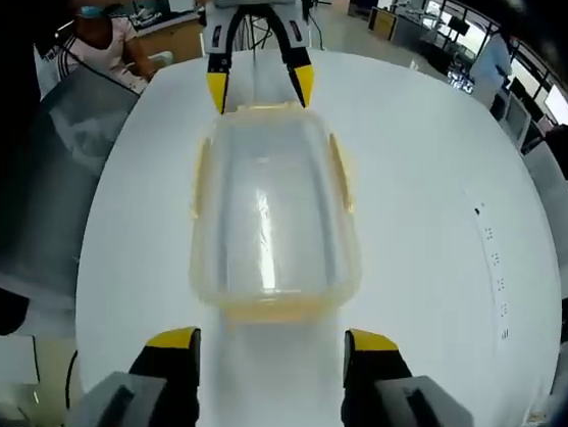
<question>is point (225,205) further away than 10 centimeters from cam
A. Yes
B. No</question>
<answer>A</answer>
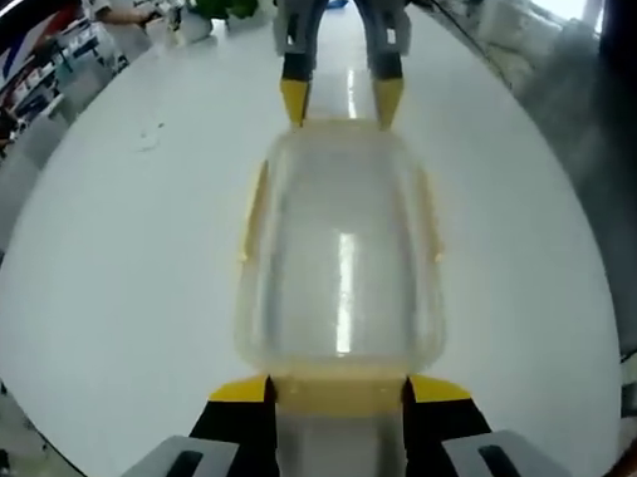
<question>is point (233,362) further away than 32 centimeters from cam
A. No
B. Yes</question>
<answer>A</answer>
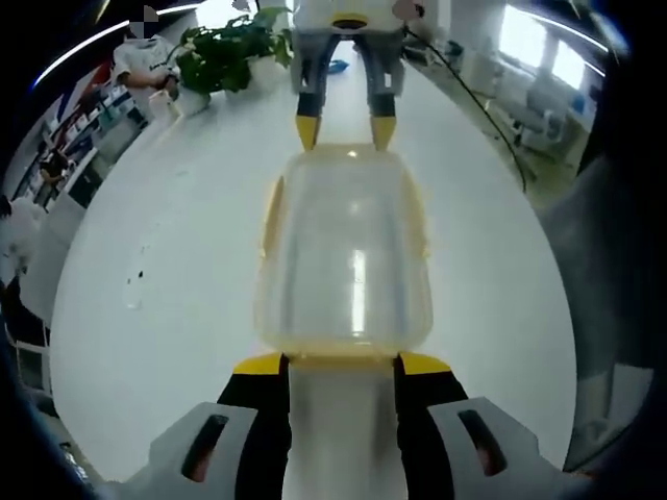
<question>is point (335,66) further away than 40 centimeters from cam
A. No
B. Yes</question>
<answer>B</answer>
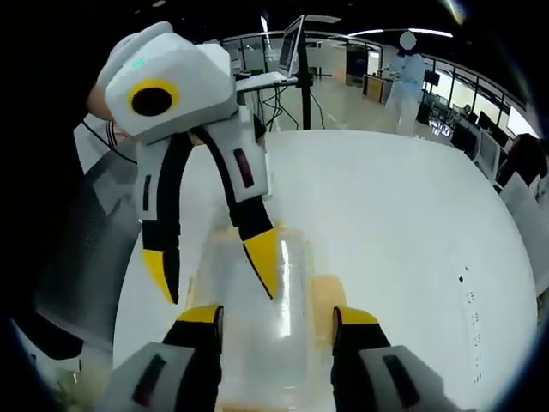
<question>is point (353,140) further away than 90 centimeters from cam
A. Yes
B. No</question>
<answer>B</answer>
